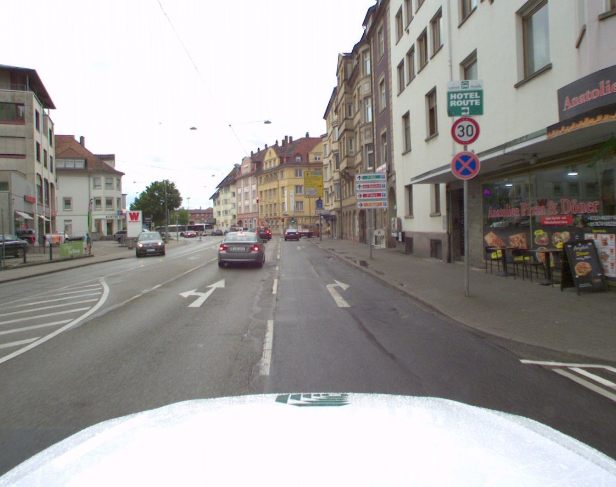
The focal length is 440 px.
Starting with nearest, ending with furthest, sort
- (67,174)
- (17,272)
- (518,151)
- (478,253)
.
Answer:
(518,151)
(478,253)
(17,272)
(67,174)

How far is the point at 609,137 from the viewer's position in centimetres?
791

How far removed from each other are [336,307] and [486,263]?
7.23m

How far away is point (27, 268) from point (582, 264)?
21522 millimetres

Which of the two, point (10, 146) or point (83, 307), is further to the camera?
point (10, 146)

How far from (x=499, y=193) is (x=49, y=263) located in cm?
2186

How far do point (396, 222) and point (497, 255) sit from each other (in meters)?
11.0

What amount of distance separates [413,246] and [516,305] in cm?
1367

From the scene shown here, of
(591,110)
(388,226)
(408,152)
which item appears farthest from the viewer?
(388,226)

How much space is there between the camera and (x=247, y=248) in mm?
16611

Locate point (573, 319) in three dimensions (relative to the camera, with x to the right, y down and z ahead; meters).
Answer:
(4.19, 1.17, 7.09)

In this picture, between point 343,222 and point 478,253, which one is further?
point 343,222

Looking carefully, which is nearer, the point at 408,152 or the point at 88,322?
the point at 88,322

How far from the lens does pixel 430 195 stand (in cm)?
1926

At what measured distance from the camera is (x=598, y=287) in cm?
901

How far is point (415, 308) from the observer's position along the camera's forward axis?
9.08 meters

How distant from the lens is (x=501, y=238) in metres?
13.1

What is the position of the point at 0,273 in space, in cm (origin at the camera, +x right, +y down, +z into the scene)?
(-1268, 118, 1838)

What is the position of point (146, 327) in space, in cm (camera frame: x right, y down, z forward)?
(-251, 128, 696)

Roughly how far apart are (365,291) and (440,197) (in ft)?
27.4

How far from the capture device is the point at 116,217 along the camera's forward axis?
71.9m

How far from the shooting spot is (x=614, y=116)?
679cm

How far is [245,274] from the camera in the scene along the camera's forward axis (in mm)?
14393
